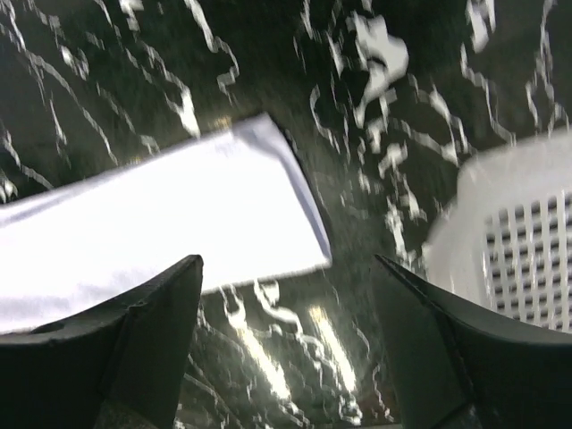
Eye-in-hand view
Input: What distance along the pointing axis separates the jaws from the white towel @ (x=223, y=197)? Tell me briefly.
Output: About 9.5 centimetres along the axis.
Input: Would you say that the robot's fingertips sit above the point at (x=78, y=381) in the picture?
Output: Yes.
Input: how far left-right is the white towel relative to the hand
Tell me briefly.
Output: Maybe 4.6 centimetres left.
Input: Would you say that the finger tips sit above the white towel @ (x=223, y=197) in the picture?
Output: No.
